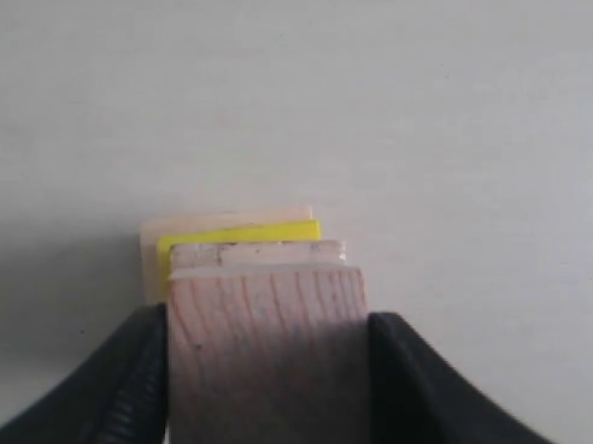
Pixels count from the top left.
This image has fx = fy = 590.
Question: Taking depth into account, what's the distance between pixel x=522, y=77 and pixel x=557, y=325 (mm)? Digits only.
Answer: 158

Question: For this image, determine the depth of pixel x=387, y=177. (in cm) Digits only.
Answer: 37.1

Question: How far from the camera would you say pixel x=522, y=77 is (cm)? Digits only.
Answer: 39.0

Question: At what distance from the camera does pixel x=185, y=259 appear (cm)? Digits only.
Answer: 15.7

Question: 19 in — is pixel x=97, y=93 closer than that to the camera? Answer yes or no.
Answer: yes

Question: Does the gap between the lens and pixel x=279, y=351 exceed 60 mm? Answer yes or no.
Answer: yes

